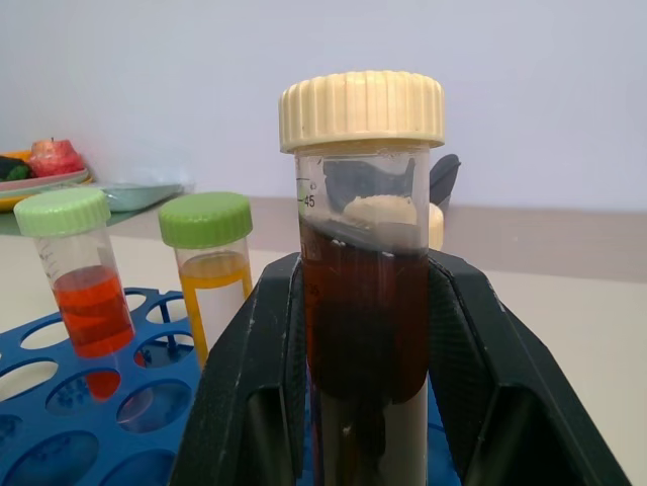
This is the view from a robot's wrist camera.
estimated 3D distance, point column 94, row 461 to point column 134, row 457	14 millimeters
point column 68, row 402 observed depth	167 millimeters
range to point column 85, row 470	132 millimeters
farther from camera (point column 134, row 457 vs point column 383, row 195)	point column 134, row 457
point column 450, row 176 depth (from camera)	429 millimeters
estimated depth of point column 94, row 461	133 millimeters
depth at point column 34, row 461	138 millimeters
